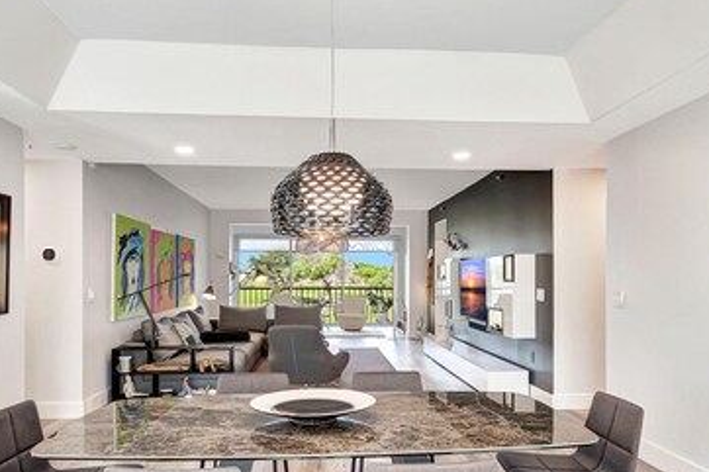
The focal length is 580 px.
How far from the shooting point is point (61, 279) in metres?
5.32

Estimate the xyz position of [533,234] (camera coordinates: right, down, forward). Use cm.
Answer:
(188, -1, 603)

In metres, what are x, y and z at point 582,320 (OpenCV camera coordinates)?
(2.24, 0.83, 5.58)

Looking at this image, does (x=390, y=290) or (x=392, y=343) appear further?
(x=390, y=290)

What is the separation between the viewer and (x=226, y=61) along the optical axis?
3670 millimetres

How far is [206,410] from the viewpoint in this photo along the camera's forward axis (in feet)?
8.15

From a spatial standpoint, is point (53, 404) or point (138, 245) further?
point (138, 245)

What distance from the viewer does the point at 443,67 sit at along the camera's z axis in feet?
12.3

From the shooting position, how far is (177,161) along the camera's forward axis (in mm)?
5034

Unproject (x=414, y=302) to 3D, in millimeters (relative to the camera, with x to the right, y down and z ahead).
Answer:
(1212, 1362, 11579)

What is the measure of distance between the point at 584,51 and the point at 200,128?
8.28 ft

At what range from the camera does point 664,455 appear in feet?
12.4

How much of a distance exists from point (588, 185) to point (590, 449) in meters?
3.57

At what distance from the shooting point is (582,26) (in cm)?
333

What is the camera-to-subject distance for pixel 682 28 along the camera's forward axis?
9.39 feet

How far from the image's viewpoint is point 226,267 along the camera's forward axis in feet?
37.6

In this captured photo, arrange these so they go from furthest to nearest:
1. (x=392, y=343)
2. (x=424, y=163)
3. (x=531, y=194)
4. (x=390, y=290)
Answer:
(x=390, y=290)
(x=392, y=343)
(x=531, y=194)
(x=424, y=163)

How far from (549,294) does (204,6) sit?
4.15 m

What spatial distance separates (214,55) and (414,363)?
20.4 ft

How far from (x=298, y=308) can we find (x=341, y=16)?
626 cm

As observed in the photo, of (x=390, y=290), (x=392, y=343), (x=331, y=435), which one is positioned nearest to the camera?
(x=331, y=435)

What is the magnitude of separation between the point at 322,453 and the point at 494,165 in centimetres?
397
